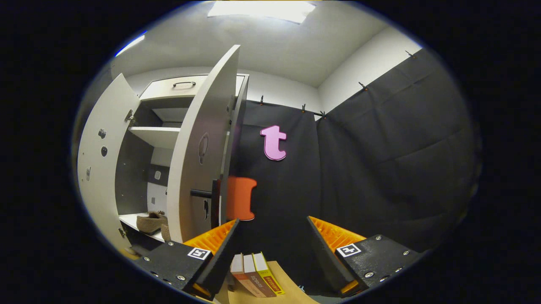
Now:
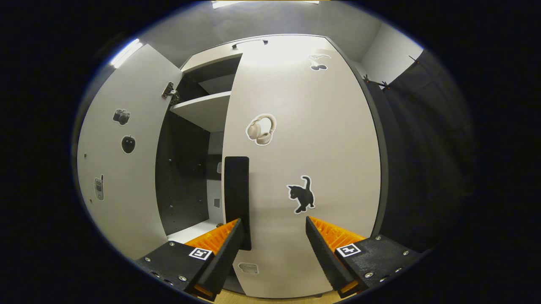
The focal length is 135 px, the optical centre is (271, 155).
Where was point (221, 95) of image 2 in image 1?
[155, 129]
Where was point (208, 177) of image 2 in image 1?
[149, 181]
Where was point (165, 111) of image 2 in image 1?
[125, 130]
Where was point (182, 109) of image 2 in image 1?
[138, 131]
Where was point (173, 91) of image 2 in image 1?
[131, 116]
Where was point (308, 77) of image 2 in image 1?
hidden
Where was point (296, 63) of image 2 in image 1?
hidden
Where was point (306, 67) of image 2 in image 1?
hidden
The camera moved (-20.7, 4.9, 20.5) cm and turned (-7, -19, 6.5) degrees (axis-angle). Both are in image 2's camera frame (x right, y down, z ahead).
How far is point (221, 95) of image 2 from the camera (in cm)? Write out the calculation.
Match in image 1: (155, 129)
Lens distortion: too large to triangulate
Depth by eye ≈ 31.1 cm
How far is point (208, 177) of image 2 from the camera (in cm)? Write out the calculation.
Match in image 1: (149, 181)
Lens distortion: too large to triangulate
Depth by eye ≈ 53.8 cm
